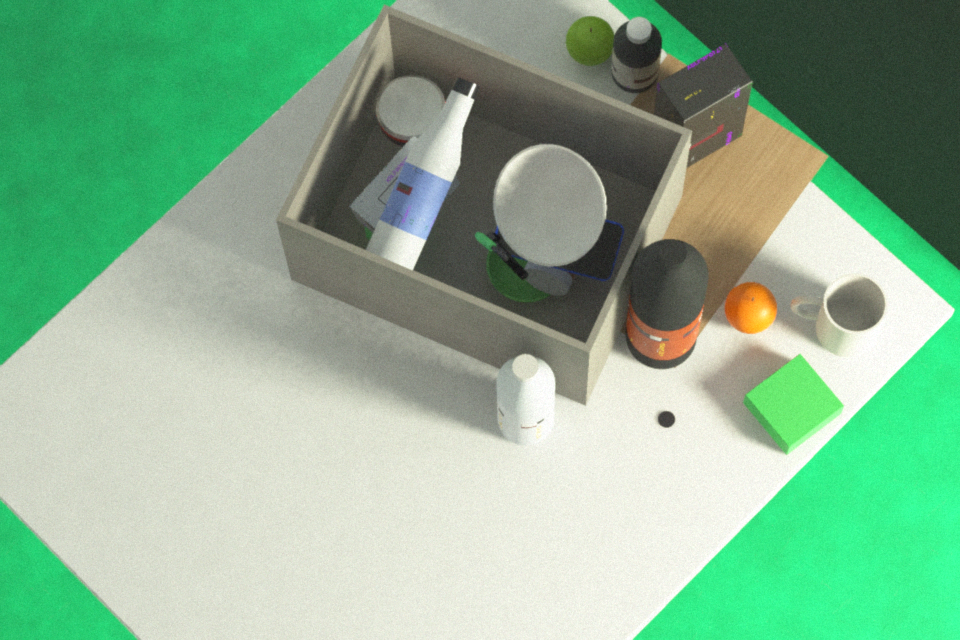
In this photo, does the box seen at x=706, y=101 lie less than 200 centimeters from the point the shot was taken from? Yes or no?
No.

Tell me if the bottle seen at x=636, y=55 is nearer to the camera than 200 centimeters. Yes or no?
No.

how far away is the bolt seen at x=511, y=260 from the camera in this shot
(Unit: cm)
329

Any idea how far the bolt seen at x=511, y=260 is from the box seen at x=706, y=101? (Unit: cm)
30

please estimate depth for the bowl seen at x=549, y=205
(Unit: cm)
331

